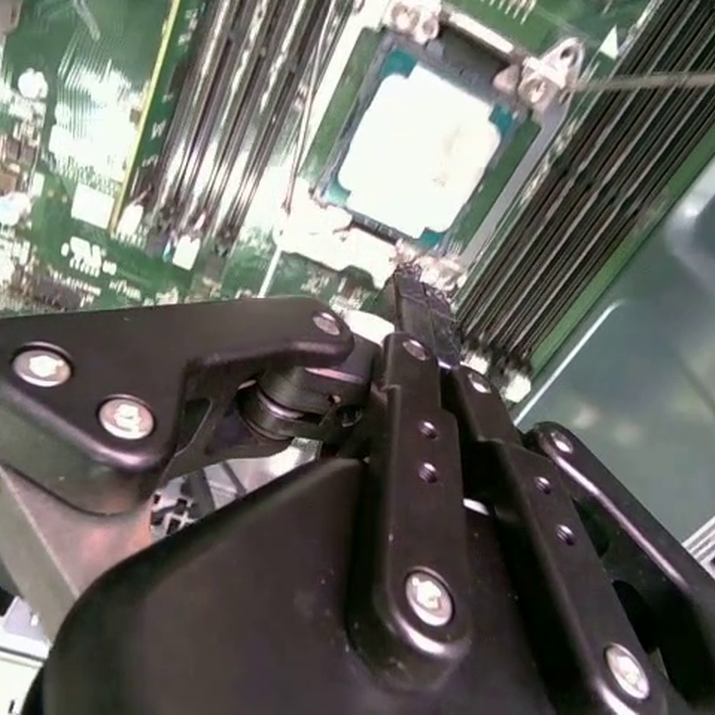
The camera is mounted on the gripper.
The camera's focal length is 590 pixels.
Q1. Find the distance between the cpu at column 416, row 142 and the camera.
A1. 18.9 centimeters.

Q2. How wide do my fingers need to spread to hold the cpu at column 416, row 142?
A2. 4.3 centimeters.

